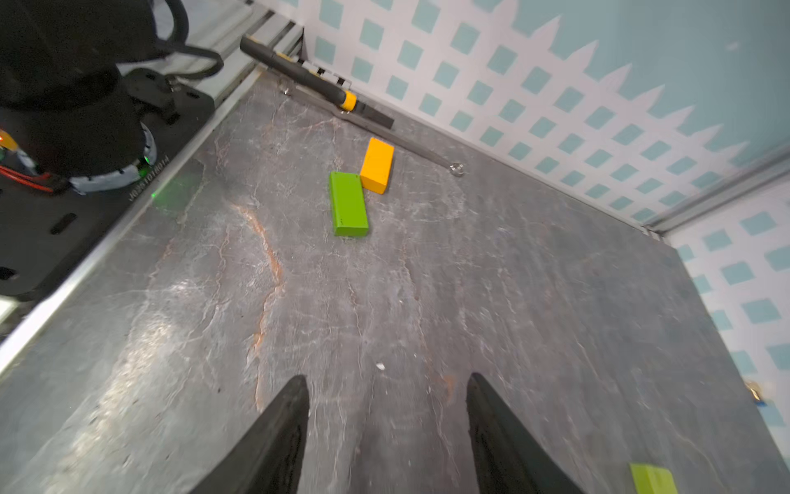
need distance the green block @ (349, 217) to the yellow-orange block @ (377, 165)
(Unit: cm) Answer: 7.5
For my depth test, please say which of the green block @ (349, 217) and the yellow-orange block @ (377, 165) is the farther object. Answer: yellow-orange block
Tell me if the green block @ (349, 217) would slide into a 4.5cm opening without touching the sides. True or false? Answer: True.
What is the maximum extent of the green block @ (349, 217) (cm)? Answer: 6.2
